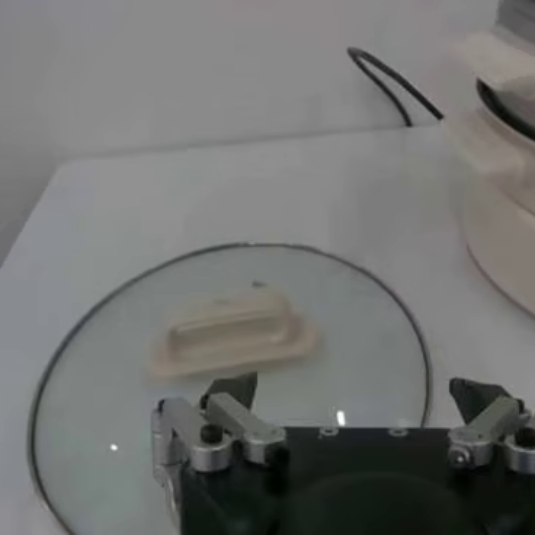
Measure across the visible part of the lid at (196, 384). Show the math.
Physical size ≈ 29.2 cm
Opposite edges: (29, 456), (397, 299)
Apparent size = √((397 - 29)² + (456 - 299)²) = 400 px
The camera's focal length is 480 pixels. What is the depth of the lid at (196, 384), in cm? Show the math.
Depth = focal length × physical size / apparent size = 480 × 29.2 / 400 = 35.0 cm
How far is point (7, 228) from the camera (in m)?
0.64
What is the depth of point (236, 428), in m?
0.16
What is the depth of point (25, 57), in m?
0.52
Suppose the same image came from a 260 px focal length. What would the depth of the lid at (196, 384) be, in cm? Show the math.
Depth = focal length × physical size / apparent size = 260 × 29.2 / 400 = 19.0 cm
